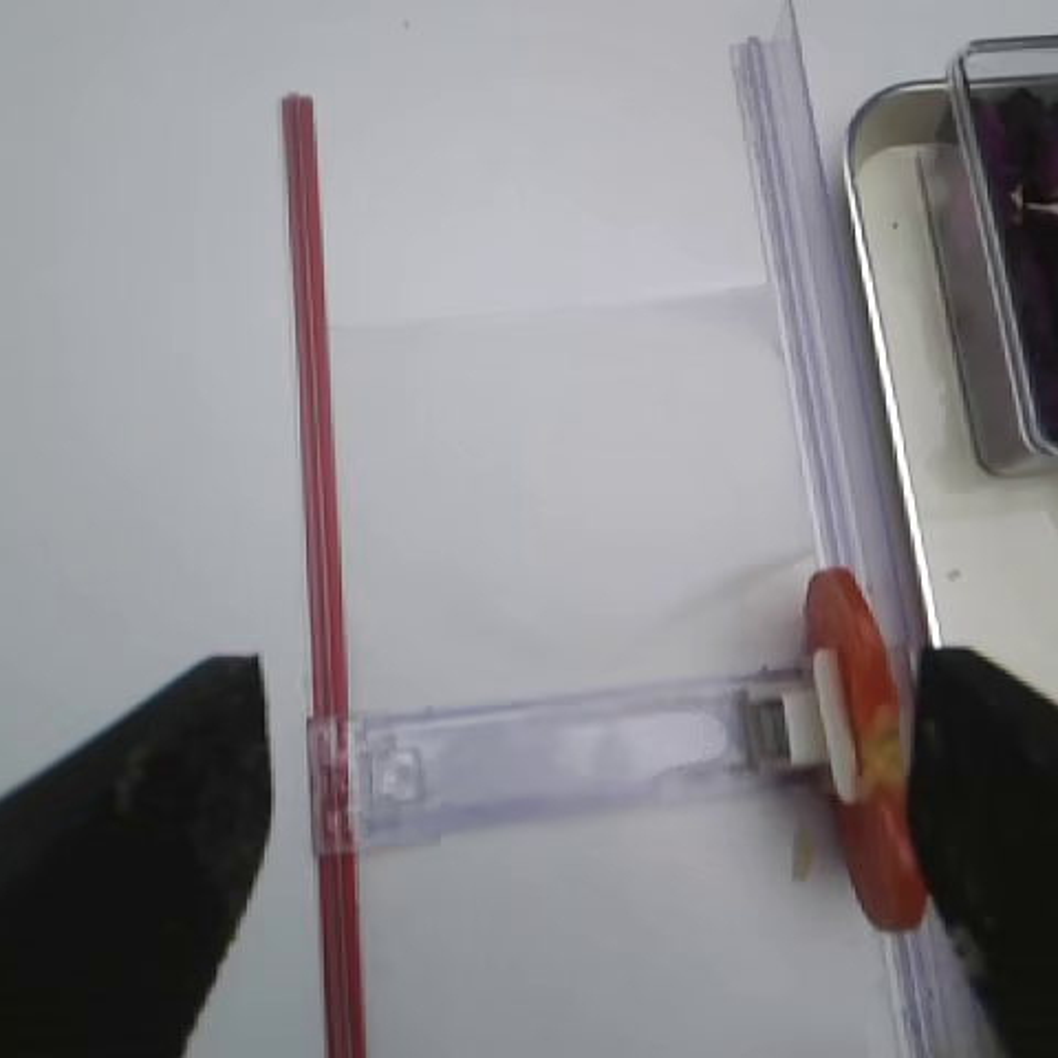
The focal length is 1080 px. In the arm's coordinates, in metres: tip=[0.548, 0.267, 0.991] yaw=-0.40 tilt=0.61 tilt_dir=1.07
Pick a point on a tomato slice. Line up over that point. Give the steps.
Tomato slice: pixel (873, 827)
Where the gripper would land: (529, 732)
Gap right in the image ≈ 0.088 m
Gap up in the image ≈ -0.024 m
Image right, in the arm's axes = (cos(yaw), sin(yaw)) = (cos(-0.40), sin(-0.40)) = (0.921, -0.389)
Image up, in the arm's axes = (-sin(yaw), cos(yaw)) = (0.389, 0.921)
Move = gap right · image right + gap up · image up = 0.088 · (0.921, -0.389) + (-0.024) · (0.389, 0.921) = (0.072, -0.056) m
Goal = tip + move = (0.548, 0.267) + (0.072, -0.056) = (0.620, 0.211) m
Length of the move = √(0.072² + (-0.056)²) = 0.091 m
Lined up already (within 0.02 m)? 0.091 ≥ 0.02, so no
